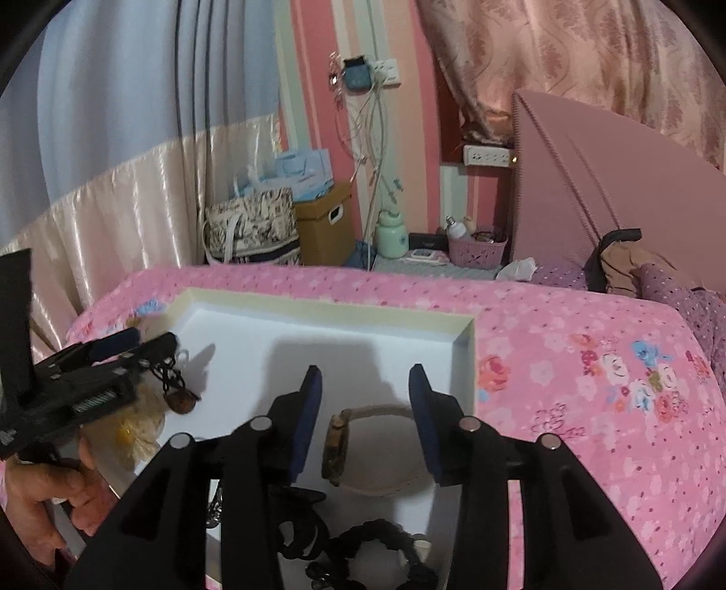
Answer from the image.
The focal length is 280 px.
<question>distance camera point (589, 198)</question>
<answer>58.9 cm</answer>
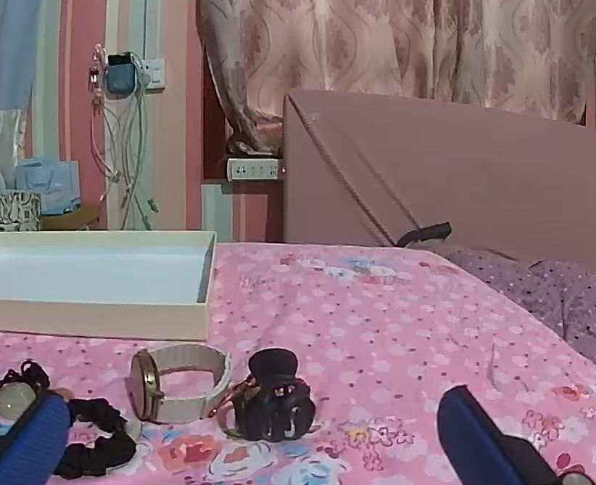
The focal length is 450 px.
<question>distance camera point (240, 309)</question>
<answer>42.4 cm</answer>
